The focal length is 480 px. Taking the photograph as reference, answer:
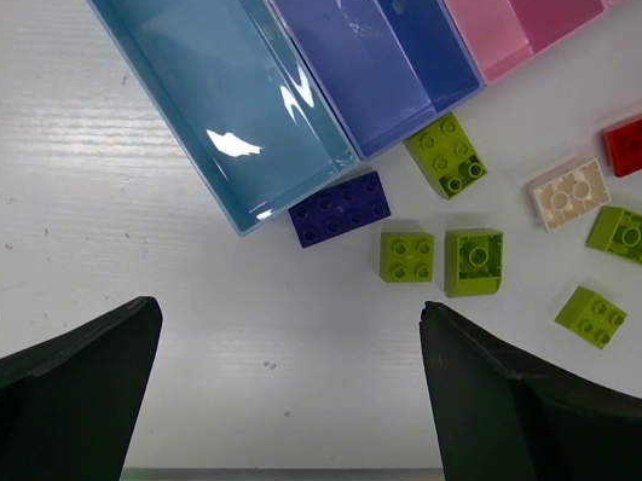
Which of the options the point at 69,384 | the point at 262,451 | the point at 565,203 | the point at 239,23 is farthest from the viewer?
the point at 262,451

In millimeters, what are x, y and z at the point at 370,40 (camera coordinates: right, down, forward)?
(31, -126, 303)

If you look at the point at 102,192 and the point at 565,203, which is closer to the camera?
the point at 102,192

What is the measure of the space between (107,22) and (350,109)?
0.485 feet

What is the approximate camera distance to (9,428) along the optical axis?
0.074 metres

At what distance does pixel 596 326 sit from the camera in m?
0.338

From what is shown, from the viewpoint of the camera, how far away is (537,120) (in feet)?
1.074

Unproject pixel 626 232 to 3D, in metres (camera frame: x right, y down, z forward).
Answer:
(0.211, -0.005, 0.333)

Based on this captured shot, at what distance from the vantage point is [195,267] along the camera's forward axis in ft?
1.033

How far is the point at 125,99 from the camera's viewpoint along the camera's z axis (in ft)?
0.962

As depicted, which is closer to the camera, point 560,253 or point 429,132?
point 429,132

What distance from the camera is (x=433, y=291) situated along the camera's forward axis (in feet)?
1.109

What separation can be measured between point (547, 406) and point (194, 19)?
29.3 centimetres

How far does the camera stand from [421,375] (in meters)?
0.348

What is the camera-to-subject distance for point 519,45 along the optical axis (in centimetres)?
31.4

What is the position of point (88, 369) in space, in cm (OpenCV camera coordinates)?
(-5.1, 2.8, 10.1)

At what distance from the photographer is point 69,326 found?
0.311 m

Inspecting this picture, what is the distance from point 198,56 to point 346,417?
0.267m

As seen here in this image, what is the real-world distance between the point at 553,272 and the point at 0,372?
347 mm

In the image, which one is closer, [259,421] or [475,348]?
[475,348]

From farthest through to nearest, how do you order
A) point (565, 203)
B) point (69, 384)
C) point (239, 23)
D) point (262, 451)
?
point (262, 451) > point (565, 203) > point (239, 23) > point (69, 384)

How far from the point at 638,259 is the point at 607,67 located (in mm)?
132

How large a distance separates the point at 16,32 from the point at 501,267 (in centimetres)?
33.6
